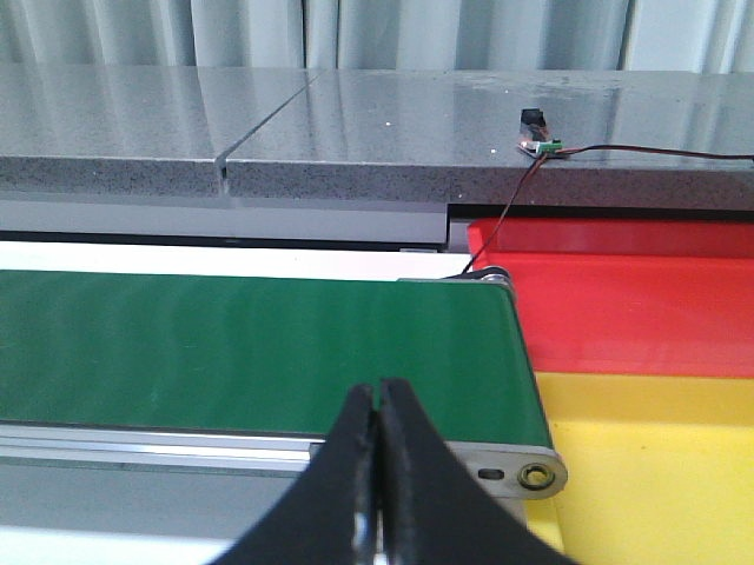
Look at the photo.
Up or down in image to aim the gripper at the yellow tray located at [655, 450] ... Down
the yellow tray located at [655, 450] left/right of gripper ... Right
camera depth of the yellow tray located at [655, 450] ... 13.6 in
